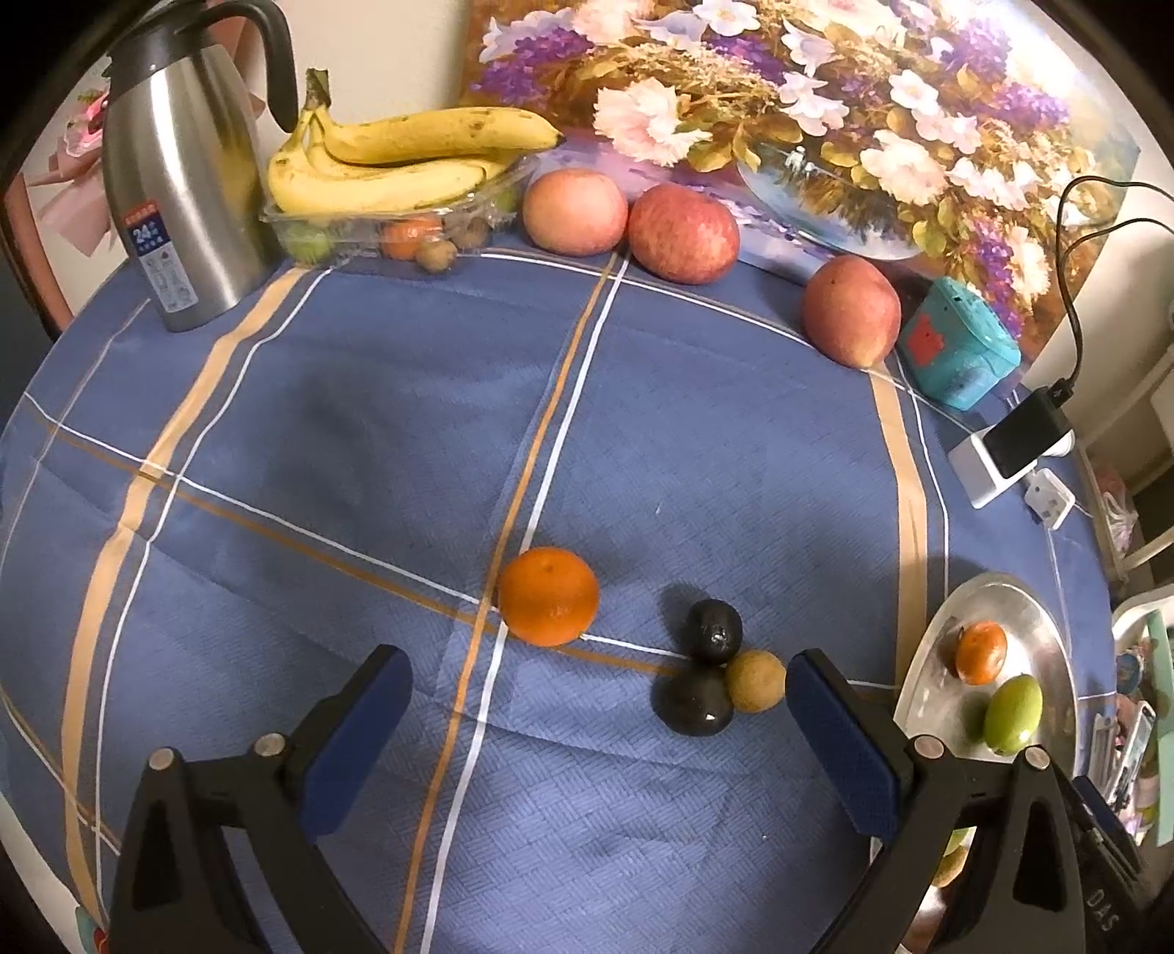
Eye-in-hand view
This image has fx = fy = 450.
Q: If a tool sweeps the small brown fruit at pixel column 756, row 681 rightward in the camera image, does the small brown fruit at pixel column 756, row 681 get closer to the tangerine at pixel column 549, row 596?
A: no
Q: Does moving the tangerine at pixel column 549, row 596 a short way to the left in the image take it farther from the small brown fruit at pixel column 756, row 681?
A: yes
